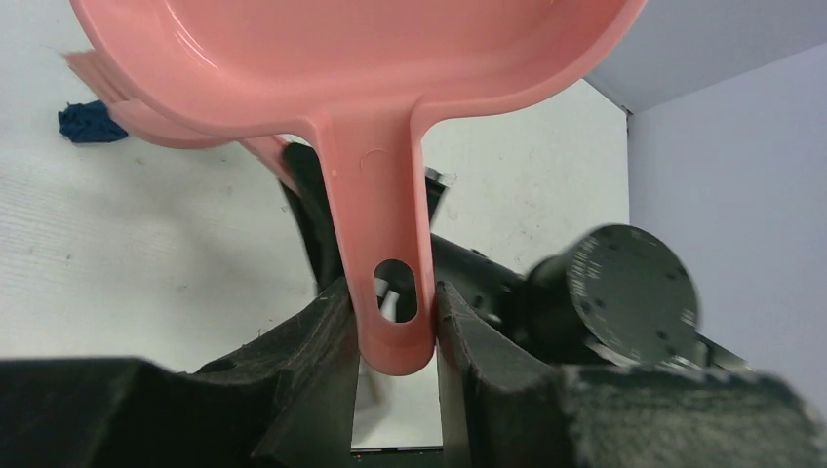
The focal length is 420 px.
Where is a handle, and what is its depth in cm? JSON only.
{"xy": [366, 145], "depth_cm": 10.8}
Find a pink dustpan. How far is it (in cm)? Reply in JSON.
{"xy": [345, 73], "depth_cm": 12.0}
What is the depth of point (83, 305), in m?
0.337
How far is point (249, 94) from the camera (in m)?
0.119
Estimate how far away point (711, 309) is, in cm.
79.1
